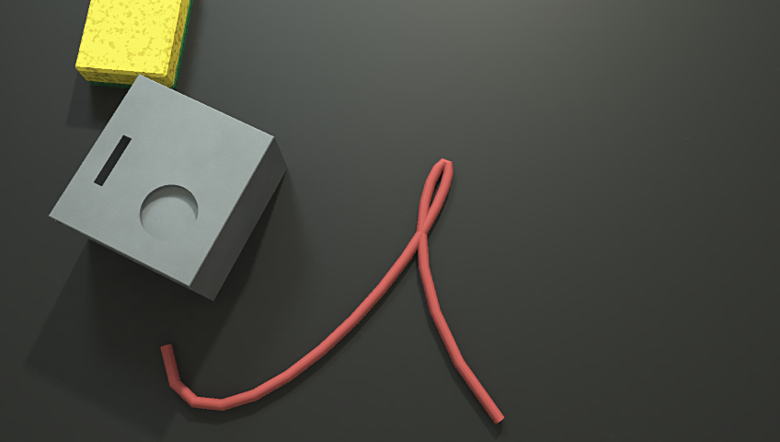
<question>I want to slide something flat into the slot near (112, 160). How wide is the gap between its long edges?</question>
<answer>6 millimeters.</answer>
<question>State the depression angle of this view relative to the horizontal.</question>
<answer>75°.</answer>
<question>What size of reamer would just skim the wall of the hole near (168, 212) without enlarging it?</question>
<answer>34 millimeters.</answer>
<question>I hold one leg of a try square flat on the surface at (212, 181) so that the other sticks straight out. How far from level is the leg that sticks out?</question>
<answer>90°.</answer>
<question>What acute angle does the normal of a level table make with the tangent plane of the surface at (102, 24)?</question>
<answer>90°.</answer>
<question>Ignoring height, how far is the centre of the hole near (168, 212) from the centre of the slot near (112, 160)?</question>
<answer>48 millimeters.</answer>
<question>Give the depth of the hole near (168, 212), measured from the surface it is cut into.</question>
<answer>4 millimeters.</answer>
